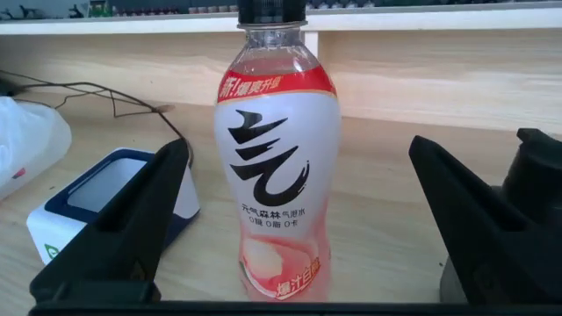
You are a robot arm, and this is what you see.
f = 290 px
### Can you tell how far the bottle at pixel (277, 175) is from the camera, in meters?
0.129 meters

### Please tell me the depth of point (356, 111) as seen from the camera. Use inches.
19.5 inches

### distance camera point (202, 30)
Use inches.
17.0 inches

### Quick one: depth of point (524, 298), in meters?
0.063 meters

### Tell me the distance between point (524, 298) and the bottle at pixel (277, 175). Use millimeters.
90 millimeters

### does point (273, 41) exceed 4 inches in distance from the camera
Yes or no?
Yes

